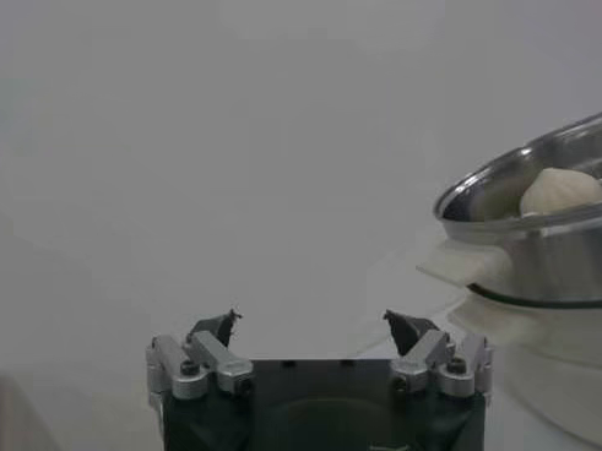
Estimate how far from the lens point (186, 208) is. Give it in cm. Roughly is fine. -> Looks like 62 centimetres.
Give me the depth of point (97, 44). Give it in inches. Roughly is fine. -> Point (97, 44) sits about 22 inches away.
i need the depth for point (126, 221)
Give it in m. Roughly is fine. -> Around 0.61 metres.
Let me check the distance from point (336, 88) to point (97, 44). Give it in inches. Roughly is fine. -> About 14 inches.
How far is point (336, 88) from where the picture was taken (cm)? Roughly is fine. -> 62 centimetres, roughly.
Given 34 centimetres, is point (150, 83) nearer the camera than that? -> no
